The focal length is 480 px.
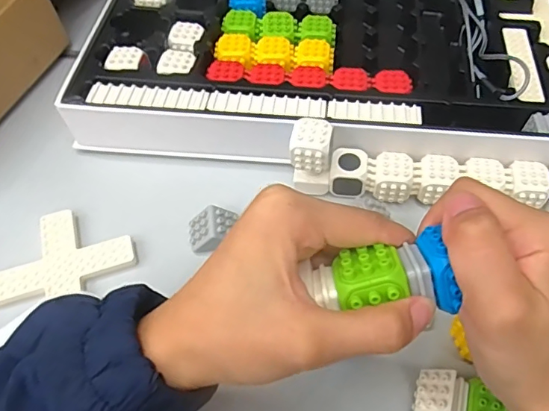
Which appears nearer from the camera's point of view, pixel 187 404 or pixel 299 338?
pixel 299 338

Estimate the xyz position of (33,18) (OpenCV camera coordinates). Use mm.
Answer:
(-216, -169, 465)

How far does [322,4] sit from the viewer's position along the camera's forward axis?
20.26 inches

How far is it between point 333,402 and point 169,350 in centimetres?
16.2

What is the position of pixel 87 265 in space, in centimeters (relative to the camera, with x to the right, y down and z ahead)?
(-13.9, 4.5, 38.1)

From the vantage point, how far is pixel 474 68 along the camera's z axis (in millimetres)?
424

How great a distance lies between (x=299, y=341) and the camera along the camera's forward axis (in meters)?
0.18

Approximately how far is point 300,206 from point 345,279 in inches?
1.46

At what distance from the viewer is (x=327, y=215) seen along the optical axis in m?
0.20

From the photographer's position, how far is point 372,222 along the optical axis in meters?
0.21

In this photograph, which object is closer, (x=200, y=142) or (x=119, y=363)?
(x=119, y=363)

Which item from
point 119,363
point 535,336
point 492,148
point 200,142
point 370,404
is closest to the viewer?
point 535,336

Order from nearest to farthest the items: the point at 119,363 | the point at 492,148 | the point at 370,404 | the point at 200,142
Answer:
1. the point at 119,363
2. the point at 370,404
3. the point at 492,148
4. the point at 200,142

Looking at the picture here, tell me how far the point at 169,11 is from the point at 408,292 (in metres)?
0.39

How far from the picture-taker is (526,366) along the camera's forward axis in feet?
0.59

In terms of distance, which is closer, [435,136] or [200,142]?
[435,136]

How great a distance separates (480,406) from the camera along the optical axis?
276mm

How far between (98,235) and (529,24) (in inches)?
17.60

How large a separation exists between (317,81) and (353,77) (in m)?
0.03

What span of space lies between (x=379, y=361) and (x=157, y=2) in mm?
392

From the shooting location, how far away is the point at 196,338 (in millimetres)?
197

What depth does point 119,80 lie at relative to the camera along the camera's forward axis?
16.83 inches

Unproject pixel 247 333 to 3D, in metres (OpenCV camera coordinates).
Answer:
(-0.010, 0.049, 0.185)
